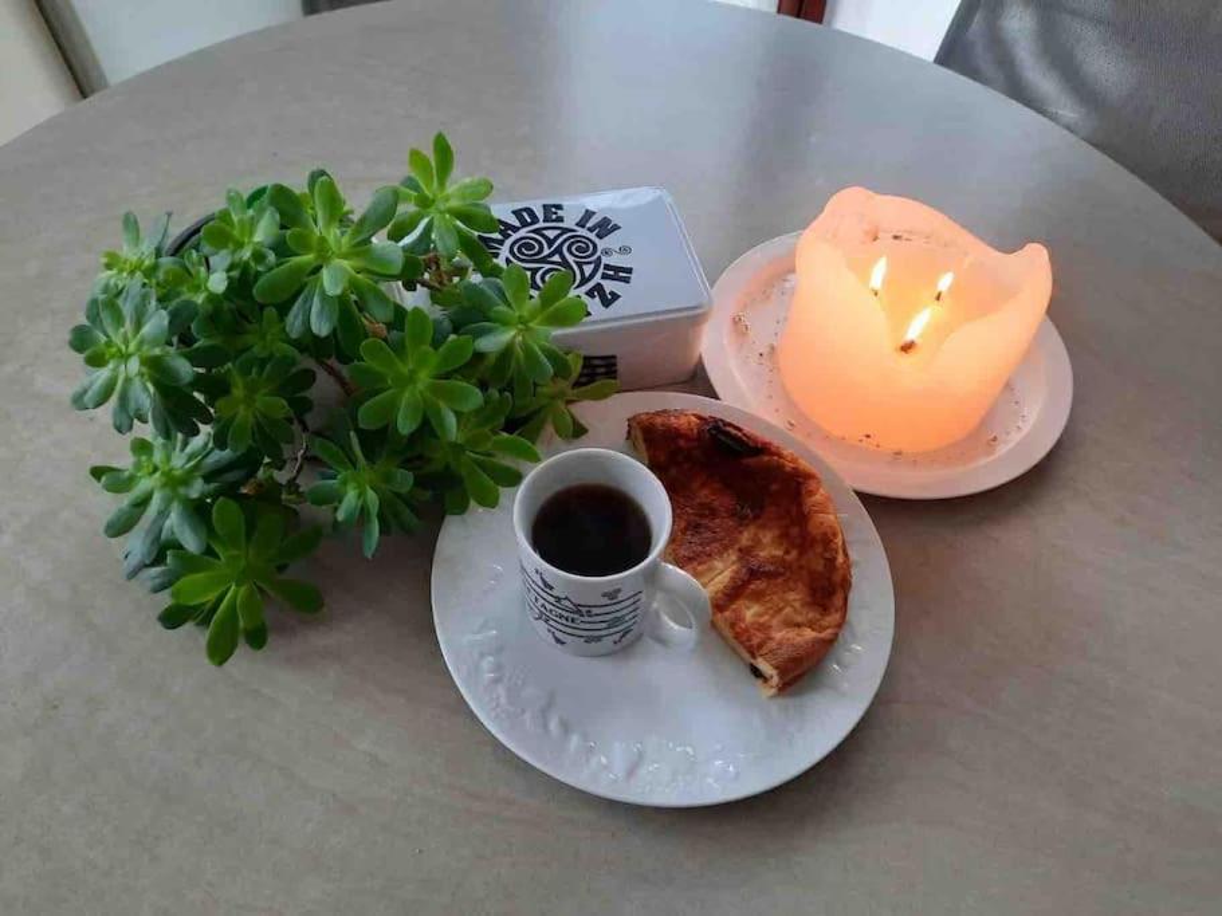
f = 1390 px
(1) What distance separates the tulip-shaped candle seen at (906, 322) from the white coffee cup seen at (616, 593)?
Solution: 28.6cm.
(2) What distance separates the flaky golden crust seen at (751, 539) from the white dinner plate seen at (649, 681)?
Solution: 10.0cm.
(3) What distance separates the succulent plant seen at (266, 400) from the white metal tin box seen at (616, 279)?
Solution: 22.2cm.
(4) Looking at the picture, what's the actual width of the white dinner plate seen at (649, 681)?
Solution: 22.3cm.
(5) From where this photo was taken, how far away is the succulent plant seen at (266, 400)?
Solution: 65.2cm.
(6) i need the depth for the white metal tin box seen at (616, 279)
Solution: 78.2cm.
